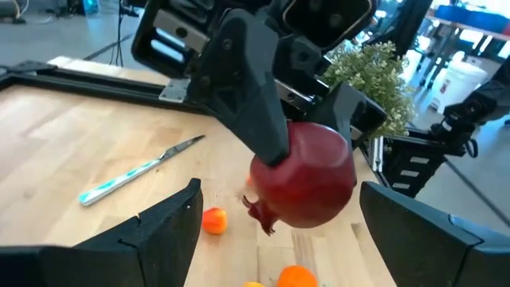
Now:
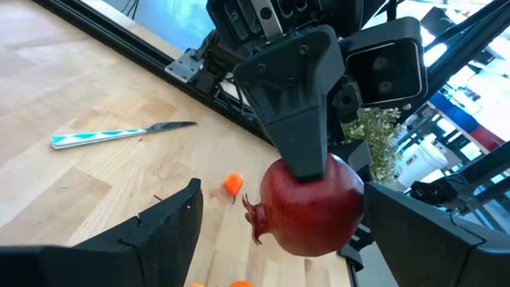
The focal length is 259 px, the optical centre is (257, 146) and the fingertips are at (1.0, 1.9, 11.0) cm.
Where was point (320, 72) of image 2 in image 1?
[251, 54]
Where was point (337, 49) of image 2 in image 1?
[259, 21]
